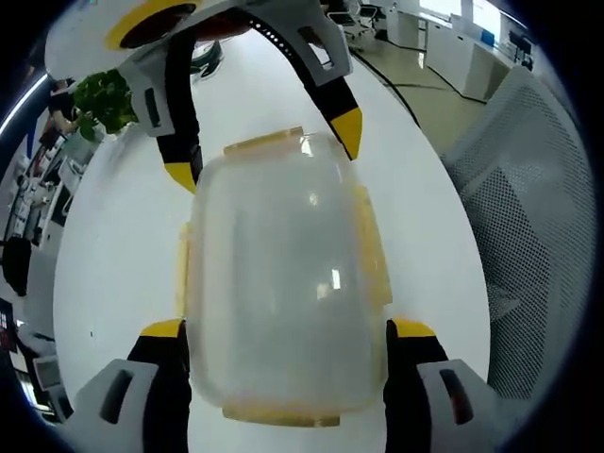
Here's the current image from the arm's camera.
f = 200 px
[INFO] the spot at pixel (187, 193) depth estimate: 23.6 centimetres
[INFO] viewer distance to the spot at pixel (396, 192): 17.6 centimetres
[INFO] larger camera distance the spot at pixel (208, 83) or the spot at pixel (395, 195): the spot at pixel (208, 83)
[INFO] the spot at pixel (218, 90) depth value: 35.7 centimetres
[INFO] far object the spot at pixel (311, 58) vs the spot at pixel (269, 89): the spot at pixel (269, 89)
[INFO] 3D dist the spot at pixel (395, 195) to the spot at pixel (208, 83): 54.9 centimetres
